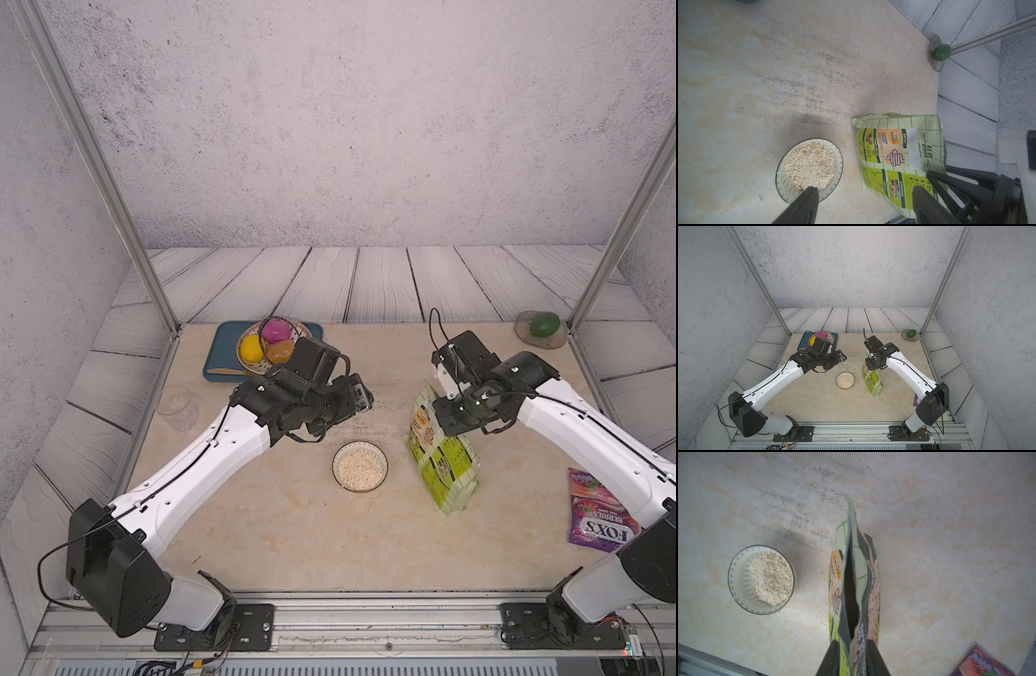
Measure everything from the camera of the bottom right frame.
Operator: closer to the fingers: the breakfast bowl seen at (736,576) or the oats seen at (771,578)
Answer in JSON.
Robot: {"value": "oats"}
